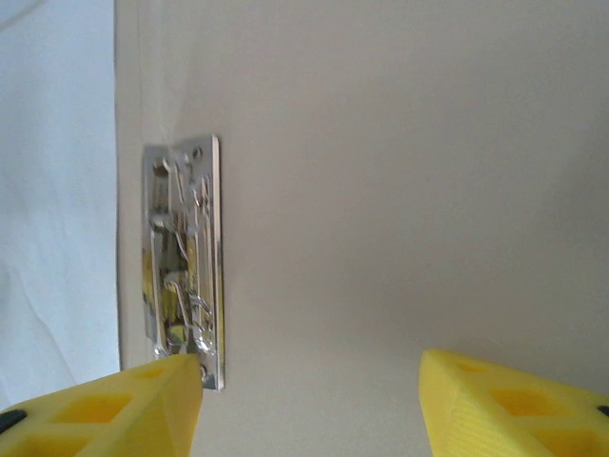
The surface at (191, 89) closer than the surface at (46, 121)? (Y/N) Y
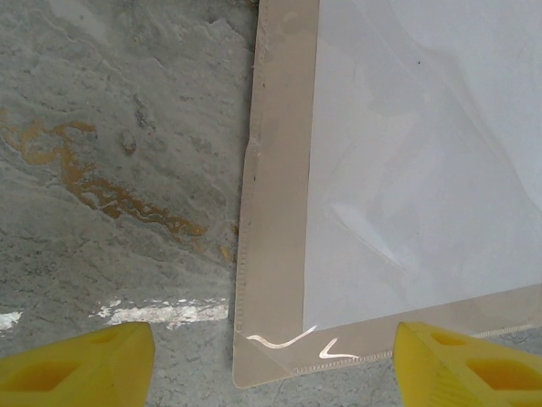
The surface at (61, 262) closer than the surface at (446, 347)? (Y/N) N
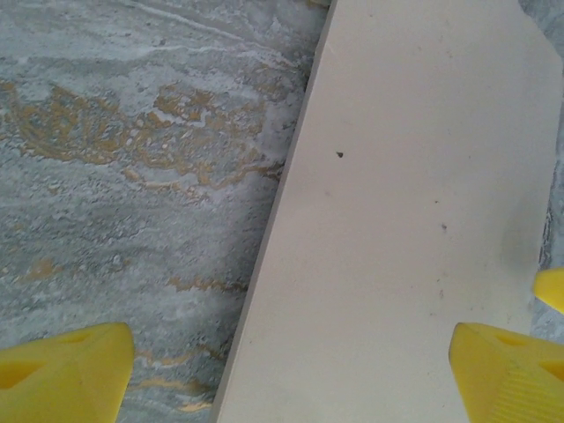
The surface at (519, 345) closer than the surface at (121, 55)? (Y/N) Y
